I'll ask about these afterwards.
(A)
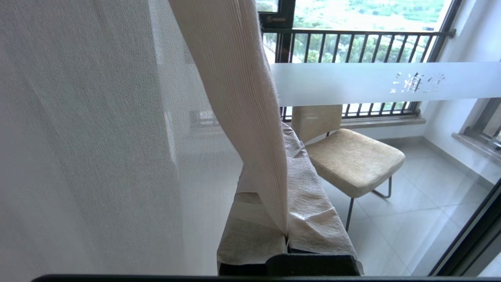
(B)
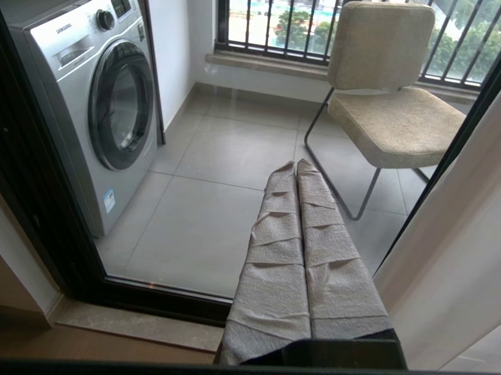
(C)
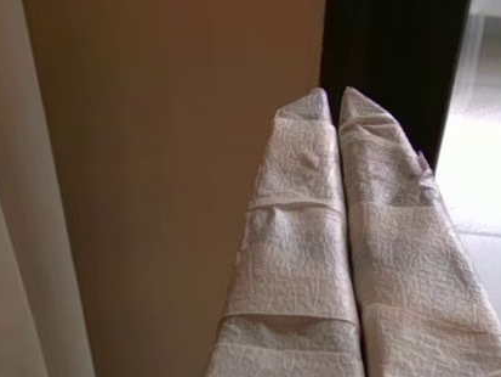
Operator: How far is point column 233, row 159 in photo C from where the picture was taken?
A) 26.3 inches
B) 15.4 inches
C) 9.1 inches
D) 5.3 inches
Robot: A) 26.3 inches
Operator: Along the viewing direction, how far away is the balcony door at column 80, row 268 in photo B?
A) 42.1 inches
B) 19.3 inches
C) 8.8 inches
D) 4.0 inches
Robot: A) 42.1 inches
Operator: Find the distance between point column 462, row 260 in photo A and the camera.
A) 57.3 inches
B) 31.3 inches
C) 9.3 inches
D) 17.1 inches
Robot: B) 31.3 inches
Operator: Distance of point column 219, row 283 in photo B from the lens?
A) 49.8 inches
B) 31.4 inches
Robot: A) 49.8 inches
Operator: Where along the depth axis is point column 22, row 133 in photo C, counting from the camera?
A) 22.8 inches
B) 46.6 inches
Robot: A) 22.8 inches
